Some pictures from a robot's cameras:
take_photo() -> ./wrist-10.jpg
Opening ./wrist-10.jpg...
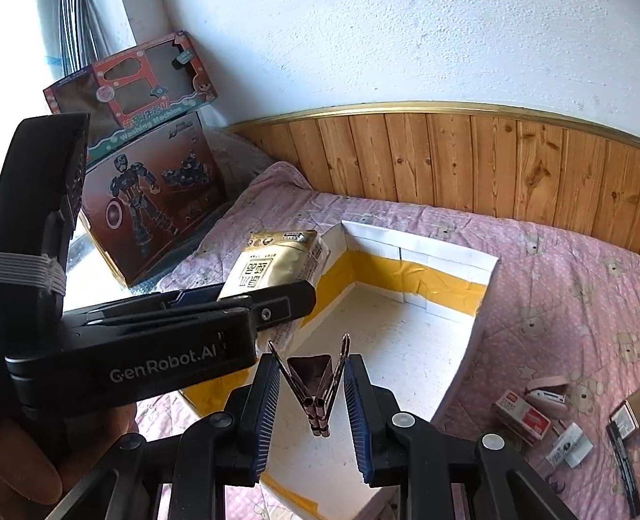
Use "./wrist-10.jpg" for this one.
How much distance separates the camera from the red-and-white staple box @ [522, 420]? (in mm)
223
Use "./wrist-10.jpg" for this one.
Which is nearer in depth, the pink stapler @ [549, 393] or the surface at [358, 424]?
surface at [358, 424]
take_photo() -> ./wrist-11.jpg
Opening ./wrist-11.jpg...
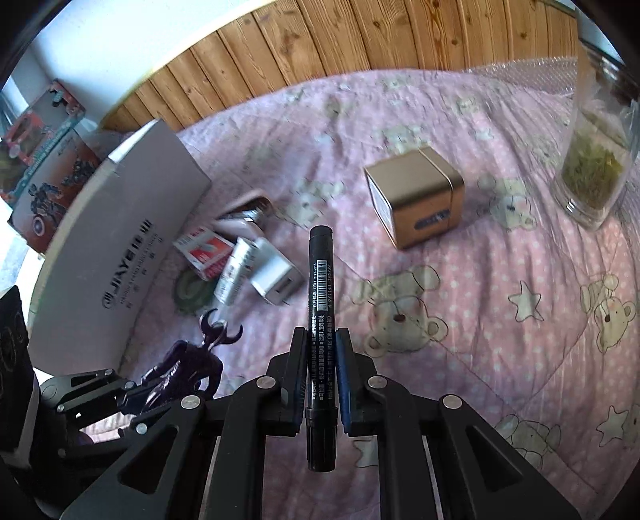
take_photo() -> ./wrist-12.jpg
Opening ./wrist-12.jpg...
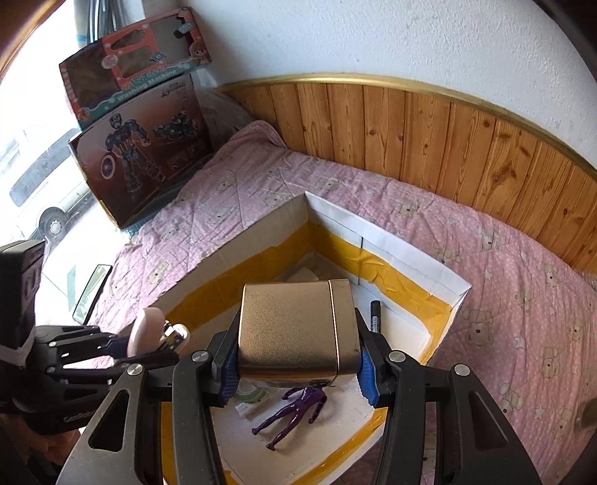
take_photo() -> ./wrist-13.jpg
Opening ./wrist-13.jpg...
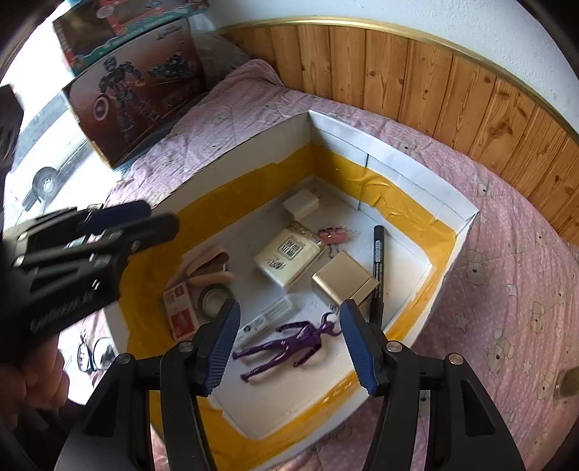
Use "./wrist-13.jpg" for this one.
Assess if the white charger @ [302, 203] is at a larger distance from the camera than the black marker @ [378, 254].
yes
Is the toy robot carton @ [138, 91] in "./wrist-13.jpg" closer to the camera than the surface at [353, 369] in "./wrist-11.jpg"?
no
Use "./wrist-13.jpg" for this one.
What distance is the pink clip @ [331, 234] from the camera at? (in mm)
280
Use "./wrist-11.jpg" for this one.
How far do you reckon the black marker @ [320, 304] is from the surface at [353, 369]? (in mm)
43
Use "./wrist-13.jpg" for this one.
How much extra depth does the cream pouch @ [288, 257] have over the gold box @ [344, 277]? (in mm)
40
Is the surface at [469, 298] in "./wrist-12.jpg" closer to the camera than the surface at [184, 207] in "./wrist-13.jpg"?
no
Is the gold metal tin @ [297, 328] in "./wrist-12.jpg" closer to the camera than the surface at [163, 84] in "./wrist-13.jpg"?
yes
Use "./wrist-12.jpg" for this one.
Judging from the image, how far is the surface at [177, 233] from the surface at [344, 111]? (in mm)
466
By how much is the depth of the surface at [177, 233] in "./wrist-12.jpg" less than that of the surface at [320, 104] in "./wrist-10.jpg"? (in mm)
189
